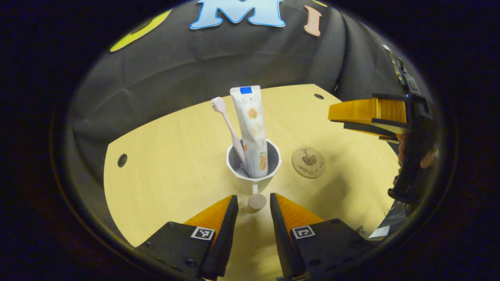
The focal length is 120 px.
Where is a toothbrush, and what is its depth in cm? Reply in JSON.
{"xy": [217, 102], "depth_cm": 15.3}
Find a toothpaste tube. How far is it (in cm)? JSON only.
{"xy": [245, 95], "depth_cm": 15.3}
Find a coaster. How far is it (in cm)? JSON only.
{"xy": [308, 160], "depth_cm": 30.1}
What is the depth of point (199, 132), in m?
0.35
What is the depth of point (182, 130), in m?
0.35
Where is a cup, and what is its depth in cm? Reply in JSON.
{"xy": [250, 185], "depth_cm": 18.2}
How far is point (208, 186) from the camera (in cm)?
24.8
